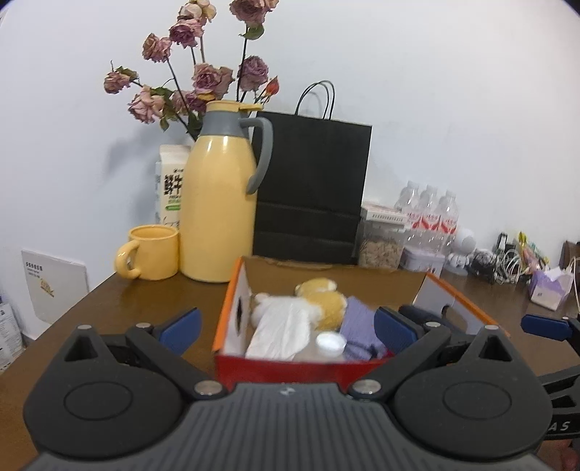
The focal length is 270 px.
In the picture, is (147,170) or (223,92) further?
(147,170)

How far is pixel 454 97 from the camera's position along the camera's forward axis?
596 millimetres

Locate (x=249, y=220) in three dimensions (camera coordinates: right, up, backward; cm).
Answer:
(-6.7, 3.8, -46.3)

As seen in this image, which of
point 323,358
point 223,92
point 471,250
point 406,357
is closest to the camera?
point 406,357

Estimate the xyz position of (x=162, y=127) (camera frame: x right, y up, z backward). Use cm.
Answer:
(-25.3, 23.0, -46.8)

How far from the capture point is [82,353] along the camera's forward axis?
6.9 cm

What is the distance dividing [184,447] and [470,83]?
945 mm

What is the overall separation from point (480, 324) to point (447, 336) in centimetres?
29.2

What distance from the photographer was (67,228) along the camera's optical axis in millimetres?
689

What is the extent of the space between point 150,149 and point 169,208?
26.6 cm

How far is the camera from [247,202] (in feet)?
1.47

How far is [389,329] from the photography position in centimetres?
11.8

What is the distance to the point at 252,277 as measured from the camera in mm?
412

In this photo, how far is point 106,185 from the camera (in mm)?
659

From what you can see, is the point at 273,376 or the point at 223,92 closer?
the point at 273,376

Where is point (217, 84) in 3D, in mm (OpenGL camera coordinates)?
(-128, 284, -416)

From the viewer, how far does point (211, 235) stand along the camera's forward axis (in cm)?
43.4

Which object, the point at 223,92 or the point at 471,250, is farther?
the point at 471,250

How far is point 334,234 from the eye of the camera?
1.922 feet

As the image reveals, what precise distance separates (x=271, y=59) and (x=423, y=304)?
0.66 metres

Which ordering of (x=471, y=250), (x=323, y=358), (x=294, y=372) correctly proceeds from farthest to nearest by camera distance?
(x=471, y=250) → (x=323, y=358) → (x=294, y=372)

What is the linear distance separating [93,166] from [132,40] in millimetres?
408

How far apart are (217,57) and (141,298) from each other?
0.60 m
